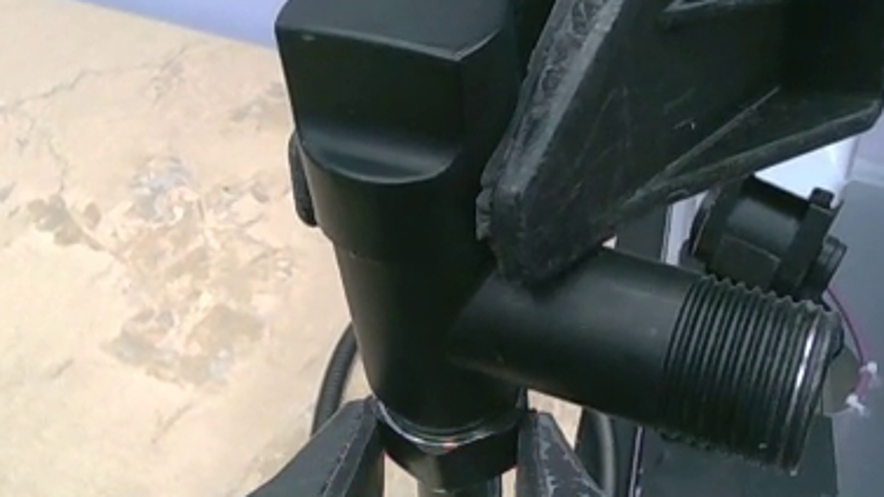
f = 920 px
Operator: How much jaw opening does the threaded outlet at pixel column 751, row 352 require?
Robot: around 0.016 metres
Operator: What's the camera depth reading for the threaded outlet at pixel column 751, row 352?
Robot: around 0.098 metres
